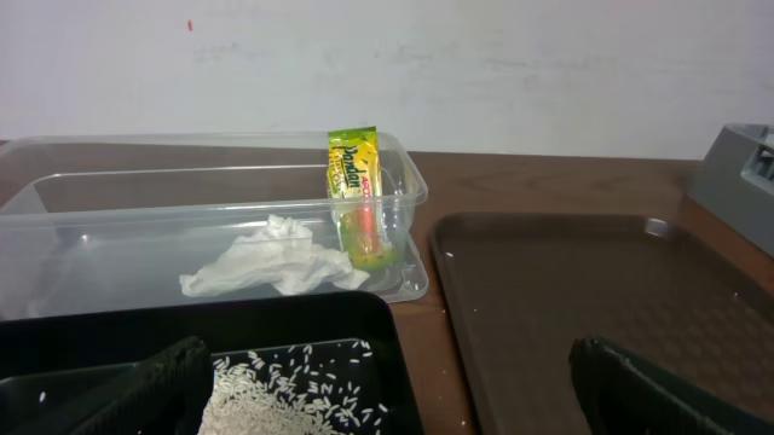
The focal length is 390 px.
1. Tell me the sideways distance I'd have to cover to line up with the black tray near x=65, y=352. Answer in cm. Answer in a sentence.
That's 21.2 cm left.
2. How far is the brown tray near x=554, y=278 from where the fingertips are in cm? Answer in a sentence.
It measures 31.8 cm.
3. I need the approach-axis distance from the fingertips to the black tray near x=65, y=352. Answer in cm. Tell me briefly.
11.9 cm or so.
